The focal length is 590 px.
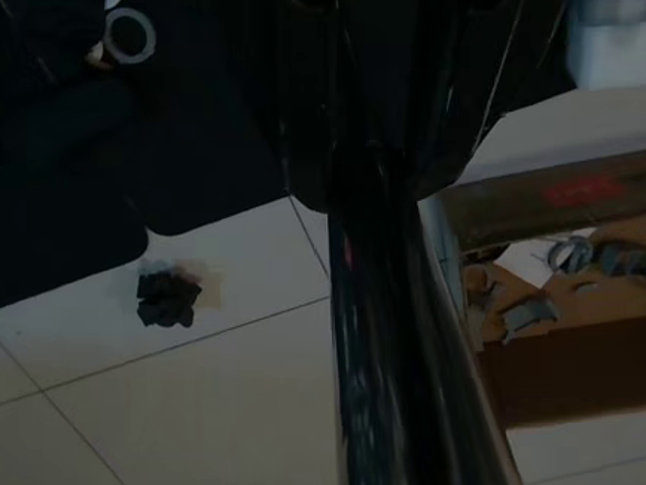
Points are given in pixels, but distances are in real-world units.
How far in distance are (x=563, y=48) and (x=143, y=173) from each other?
1.587 feet

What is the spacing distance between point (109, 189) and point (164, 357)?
26.5 cm

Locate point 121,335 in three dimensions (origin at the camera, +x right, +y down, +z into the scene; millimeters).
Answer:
(-279, 129, 811)

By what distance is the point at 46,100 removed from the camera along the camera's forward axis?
62.8 cm

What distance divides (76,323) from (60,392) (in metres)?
0.136

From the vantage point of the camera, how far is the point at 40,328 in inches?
31.59

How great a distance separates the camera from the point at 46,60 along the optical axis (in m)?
0.620

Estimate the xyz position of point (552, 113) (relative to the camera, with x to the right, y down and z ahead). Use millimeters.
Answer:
(259, -145, 675)

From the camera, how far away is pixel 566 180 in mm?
659

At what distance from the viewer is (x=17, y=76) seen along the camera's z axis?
63.2cm

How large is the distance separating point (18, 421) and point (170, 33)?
2.107ft

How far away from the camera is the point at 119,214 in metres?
0.715

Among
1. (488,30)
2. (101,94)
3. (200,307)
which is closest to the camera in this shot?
(488,30)

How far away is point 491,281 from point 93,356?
1.827 feet

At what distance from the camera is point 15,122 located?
0.643 m

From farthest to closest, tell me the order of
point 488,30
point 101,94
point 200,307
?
1. point 200,307
2. point 101,94
3. point 488,30

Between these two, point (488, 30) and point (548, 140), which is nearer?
point (488, 30)

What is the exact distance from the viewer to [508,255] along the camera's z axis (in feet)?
2.399

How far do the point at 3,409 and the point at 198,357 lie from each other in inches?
12.71

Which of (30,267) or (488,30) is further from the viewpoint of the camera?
(30,267)

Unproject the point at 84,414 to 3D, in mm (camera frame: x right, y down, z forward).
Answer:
(-363, 261, 881)

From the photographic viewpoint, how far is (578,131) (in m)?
0.686

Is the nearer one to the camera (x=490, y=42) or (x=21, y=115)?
(x=490, y=42)
